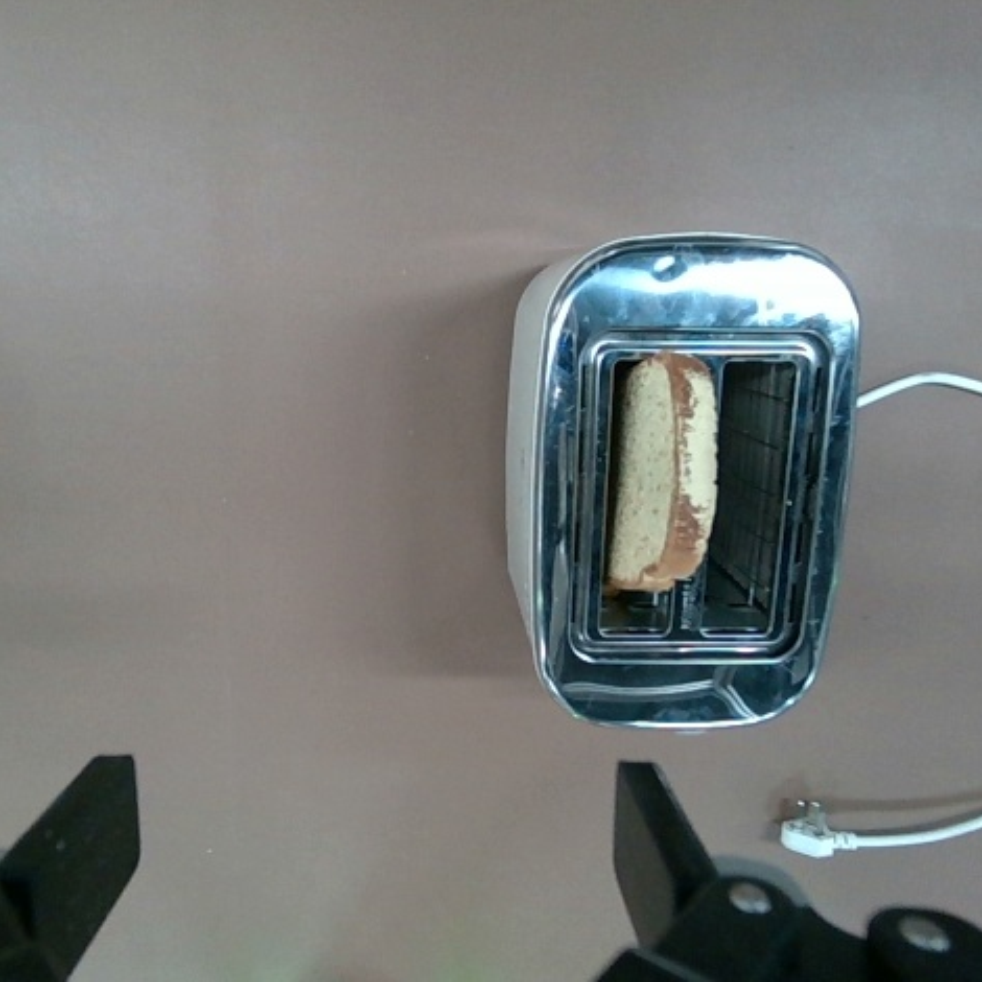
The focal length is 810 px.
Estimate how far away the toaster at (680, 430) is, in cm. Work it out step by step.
Actual size ≈ 24.3 cm
Endpoints: (664, 725), (691, 235)
Size in the image = sqrt((691 - 664)^2 + (725 - 235)^2) = 491 px
Depth = focal length * actual size / size in the image = 810 * 24.3 / 491 = 40.1 cm
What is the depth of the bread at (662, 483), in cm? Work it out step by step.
Actual size ≈ 10.6 cm
Endpoints: (658, 590), (669, 352)
Size in the image = sqrt((669 - 658)^2 + (590 - 352)^2) = 238 px
Depth = focal length * actual size / size in the image = 810 * 10.6 / 238 = 36.1 cm
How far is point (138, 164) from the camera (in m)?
0.53
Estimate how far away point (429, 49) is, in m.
0.51
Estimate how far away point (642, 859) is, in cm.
12.9
